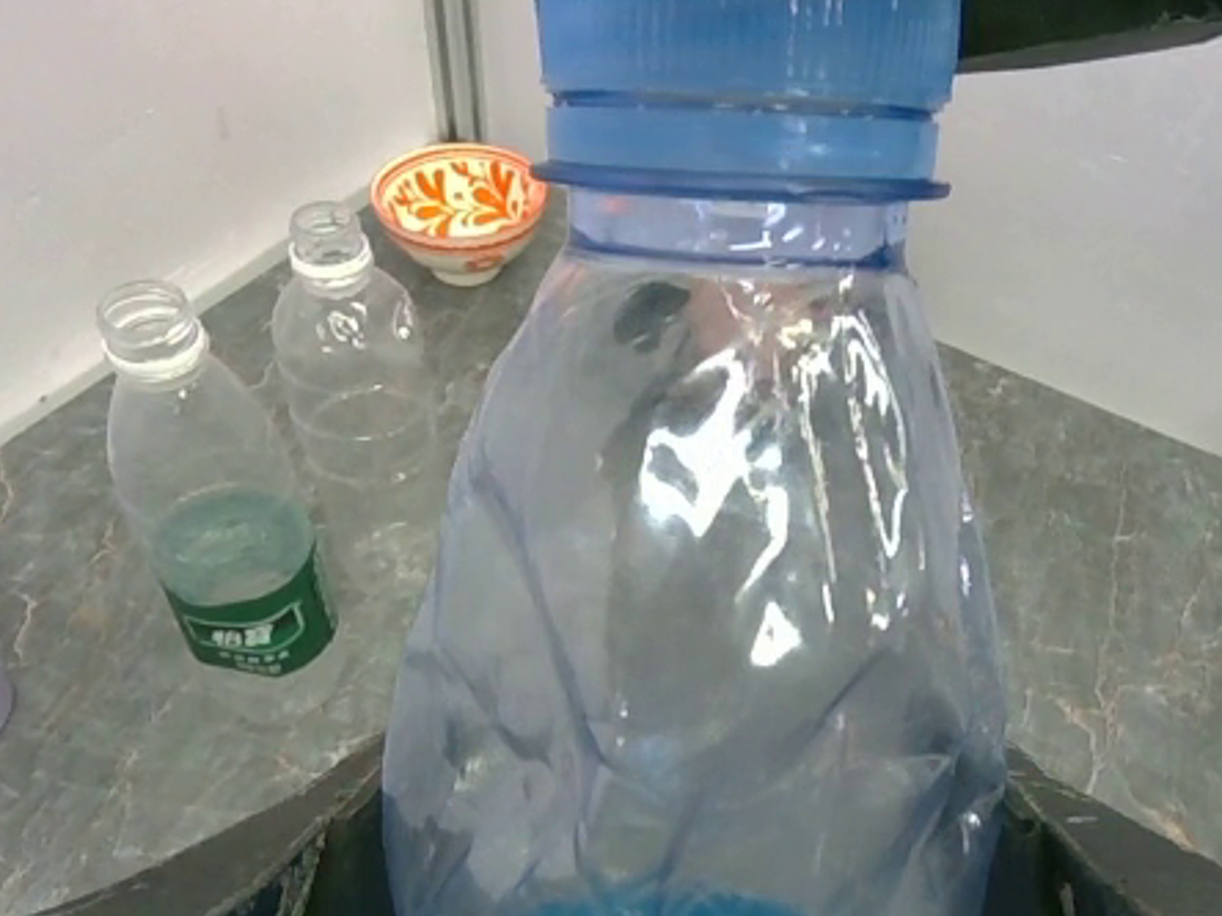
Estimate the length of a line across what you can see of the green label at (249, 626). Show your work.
True size ≈ 6.1 cm
Edges: (188, 645), (327, 603)
Apparent size = √((327 − 188)² + (645 − 603)²) = 145 px
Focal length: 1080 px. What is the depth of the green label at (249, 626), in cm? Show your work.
Depth = focal length × true size ÷ apparent size = 1080 × 6.1 ÷ 145 = 45.4 cm
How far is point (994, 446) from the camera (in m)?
0.68
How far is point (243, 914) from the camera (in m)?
0.08
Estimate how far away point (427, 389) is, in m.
0.49
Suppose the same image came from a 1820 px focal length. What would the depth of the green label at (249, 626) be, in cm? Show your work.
Depth = focal length × true size ÷ apparent size = 1820 × 6.1 ÷ 145 = 76.6 cm
